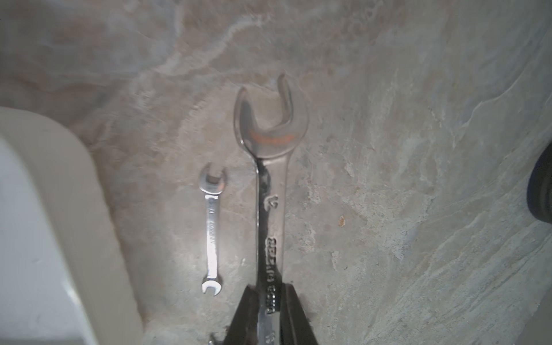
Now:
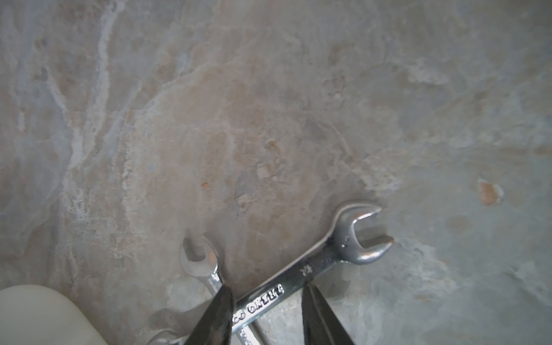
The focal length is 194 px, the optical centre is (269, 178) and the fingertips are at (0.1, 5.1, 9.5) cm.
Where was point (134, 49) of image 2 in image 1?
[250, 50]
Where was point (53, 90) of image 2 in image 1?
[177, 15]
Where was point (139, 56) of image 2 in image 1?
[250, 56]
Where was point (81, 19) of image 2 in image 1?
[230, 1]
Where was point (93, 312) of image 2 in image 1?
[102, 172]
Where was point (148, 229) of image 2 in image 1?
[189, 147]
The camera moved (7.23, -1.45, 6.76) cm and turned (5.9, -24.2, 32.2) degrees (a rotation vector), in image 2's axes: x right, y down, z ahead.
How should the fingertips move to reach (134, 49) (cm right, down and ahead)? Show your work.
Same point in image 1: (250, 50)
Lens distortion: small
With the camera's turn undone = (250, 50) rotated by (-5.9, 24.2, -32.2) degrees = (272, 84)
Shift in x = 272 - 134 = 138 px
Pixels from centre = 272 - 269 = 3 px
Depth = (focal length · move right - pixels from centre · move ahead) / shift = (194 · 7.23 - 3 · 6.76) / 138 = (1402.62 - 20.28) / 138 = 1382.34 / 138 = 10.0 cm
Right of the camera ≈ -7.0 cm
Down from the camera ≈ -6.3 cm
Offset = (right, down, depth) - fingertips = (-7.0, -6.3, 10.0) - (0.1, 5.1, 9.5) = (-7.1, -11.4, 0.5) cm
Is that point where the fingertips would close? no
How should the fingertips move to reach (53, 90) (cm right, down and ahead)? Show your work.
Same point in image 1: (177, 15)
Lens distortion: small
With the camera's turn undone = (177, 15) rotated by (-5.9, 24.2, -32.2) degrees = (213, 105)
Shift in x = 213 - 53 = 160 px
Pixels from centre = 213 - 269 = -56 px
Depth = (focal length · move right - pixels from centre · move ahead) / shift = (194 · 7.23 - (-56) · 6.76) / 160 = (1402.62 - (-378.56)) / 160 = 1781.18 / 160 = 11.1 cm
Right of the camera ≈ -12.4 cm
Down from the camera ≈ -4.7 cm
Offset = (right, down, depth) - fingertips = (-12.4, -4.7, 11.1) - (0.1, 5.1, 9.5) = (-12.5, -9.8, 1.6) cm
Is that point where the fingertips would close? no
